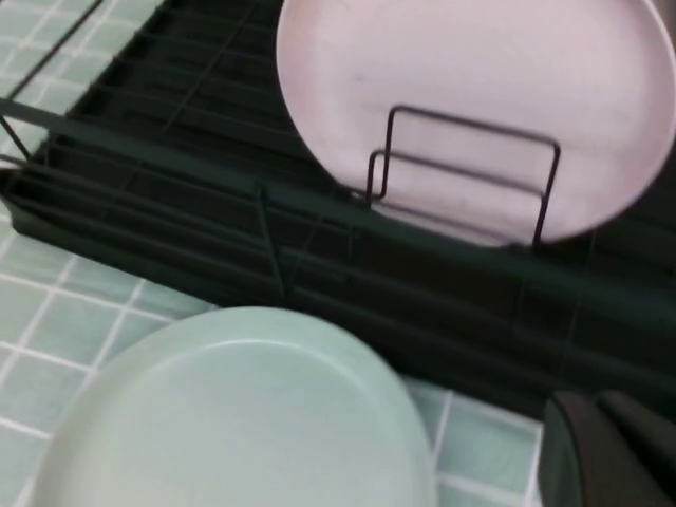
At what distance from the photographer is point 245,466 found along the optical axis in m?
0.342

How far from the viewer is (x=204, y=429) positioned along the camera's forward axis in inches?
13.85

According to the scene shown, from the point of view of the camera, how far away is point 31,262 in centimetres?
42.1

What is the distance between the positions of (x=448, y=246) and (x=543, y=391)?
0.128 m

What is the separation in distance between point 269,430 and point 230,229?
12.5 centimetres

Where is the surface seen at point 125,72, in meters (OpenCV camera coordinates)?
(-0.159, -0.147, 0.502)

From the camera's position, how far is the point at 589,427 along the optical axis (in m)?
0.097

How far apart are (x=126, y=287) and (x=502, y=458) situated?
0.247 meters

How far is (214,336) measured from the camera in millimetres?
372

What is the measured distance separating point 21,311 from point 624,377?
1.170 feet

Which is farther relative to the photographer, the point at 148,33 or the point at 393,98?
the point at 148,33

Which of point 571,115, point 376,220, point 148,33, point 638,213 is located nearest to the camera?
point 376,220

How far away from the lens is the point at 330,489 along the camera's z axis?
0.332 m

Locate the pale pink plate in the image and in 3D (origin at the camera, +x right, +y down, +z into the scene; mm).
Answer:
[481,100], at (82, -87, 348)

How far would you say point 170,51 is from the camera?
1.679 feet

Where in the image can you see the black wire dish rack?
[160, 180]

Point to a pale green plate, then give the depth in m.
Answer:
[227,417], 0.355 m

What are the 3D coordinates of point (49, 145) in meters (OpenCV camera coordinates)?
(-0.200, -0.083, 0.460)

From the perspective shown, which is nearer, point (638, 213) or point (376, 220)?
point (376, 220)

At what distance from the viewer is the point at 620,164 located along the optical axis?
326mm
